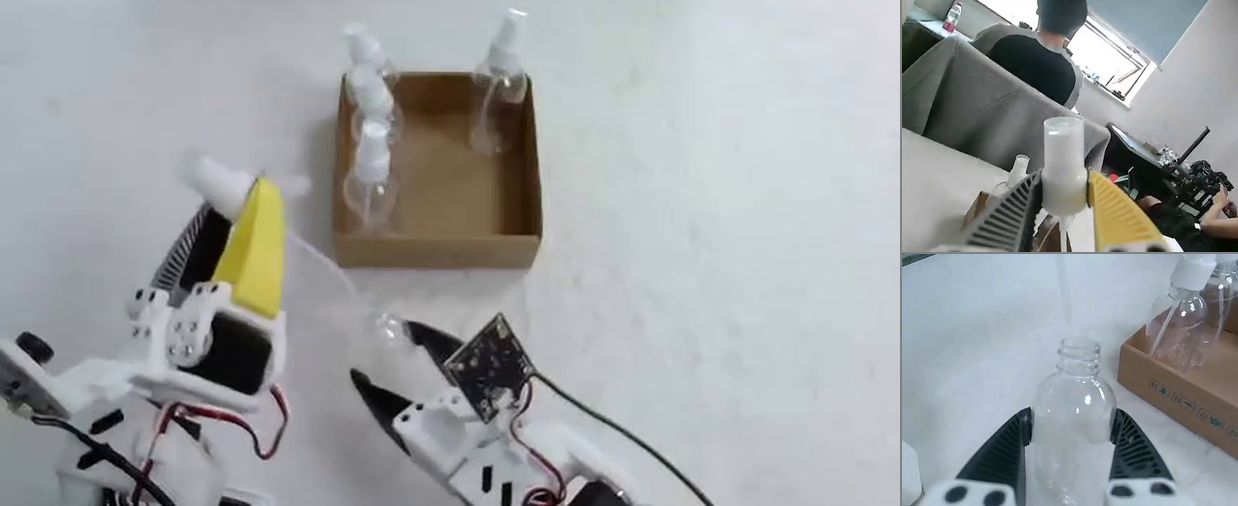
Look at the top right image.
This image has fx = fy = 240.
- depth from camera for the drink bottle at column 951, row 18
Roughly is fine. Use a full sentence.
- The camera is separated from the drink bottle at column 951, row 18 by 5 ft.
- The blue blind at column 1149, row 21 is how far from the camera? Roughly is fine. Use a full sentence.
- In this image, the depth of the blue blind at column 1149, row 21 is roughly 6 ft.
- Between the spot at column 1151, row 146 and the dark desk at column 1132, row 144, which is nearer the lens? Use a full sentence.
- Comparing the dark desk at column 1132, row 144 and the spot at column 1151, row 146, the smaller distance from the camera belongs to the dark desk at column 1132, row 144.
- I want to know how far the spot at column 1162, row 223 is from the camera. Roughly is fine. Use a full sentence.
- The range from the camera to the spot at column 1162, row 223 is 5 ft.
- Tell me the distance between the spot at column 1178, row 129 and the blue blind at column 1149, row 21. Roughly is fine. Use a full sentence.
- In the real scene, the spot at column 1178, row 129 and the blue blind at column 1149, row 21 are separated by 4 ft, point to point.
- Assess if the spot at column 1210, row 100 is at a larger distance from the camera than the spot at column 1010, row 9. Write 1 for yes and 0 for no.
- 1
